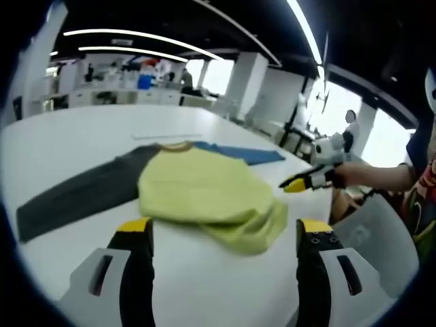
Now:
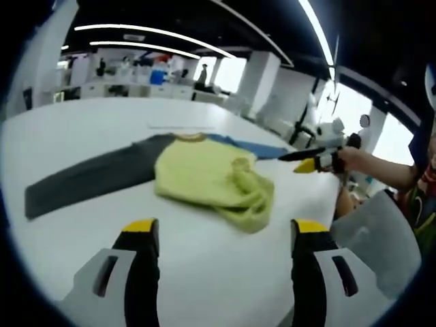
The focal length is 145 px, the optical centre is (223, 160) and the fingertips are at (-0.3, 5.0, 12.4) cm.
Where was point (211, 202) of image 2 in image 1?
[201, 219]
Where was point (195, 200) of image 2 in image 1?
[183, 218]
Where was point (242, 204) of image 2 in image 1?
[236, 218]
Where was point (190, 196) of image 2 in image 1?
[177, 214]
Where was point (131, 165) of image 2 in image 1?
[114, 183]
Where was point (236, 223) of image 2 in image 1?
[230, 242]
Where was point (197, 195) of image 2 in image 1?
[186, 213]
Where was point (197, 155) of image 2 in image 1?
[183, 167]
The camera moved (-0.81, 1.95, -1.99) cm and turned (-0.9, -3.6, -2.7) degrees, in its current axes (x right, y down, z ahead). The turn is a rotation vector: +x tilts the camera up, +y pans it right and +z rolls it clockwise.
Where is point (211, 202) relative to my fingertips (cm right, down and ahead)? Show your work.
In image 1: (201, 219)
Lens distortion: too large to triangulate
Depth ≈ 23.1 cm
Right of the camera ≈ -2.0 cm
Down from the camera ≈ 6.9 cm
Offset = (right, down, depth) − fingertips = (-2.0, 6.9, 23.1) − (-0.3, 5.0, 12.4) = (-1.7, 1.9, 10.7) cm
Between the fingers? no
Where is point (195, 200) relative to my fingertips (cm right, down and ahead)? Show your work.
In image 1: (183, 218)
Lens distortion: too large to triangulate
Depth ≈ 23.2 cm
Right of the camera ≈ -4.8 cm
Down from the camera ≈ 6.7 cm
Offset = (right, down, depth) − fingertips = (-4.8, 6.7, 23.2) − (-0.3, 5.0, 12.4) = (-4.5, 1.7, 10.8) cm
Between the fingers? no
